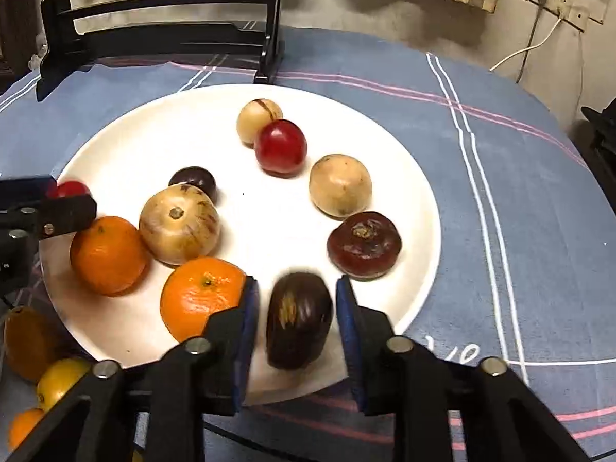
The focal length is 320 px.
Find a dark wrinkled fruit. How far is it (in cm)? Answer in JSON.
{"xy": [365, 246], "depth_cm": 17.0}
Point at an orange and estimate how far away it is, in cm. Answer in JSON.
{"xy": [205, 286], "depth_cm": 12.6}
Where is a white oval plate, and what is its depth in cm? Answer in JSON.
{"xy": [273, 233], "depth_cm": 20.0}
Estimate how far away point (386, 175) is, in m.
0.221
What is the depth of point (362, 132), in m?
0.244
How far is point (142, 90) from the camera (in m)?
0.322
